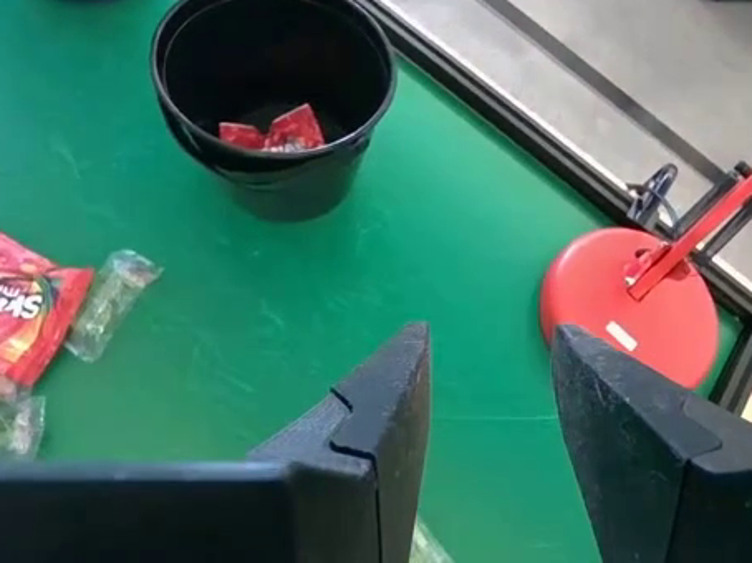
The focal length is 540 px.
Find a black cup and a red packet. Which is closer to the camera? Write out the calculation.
Black cup: at (267, 43), depth ~ 39.8 cm
Red packet: at (5, 297), depth ~ 33.6 cm
Comparison: 33.6 < 39.8
Closer to the camera: red packet
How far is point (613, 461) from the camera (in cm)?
7.8
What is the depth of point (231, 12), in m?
0.36
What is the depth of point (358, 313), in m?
0.40
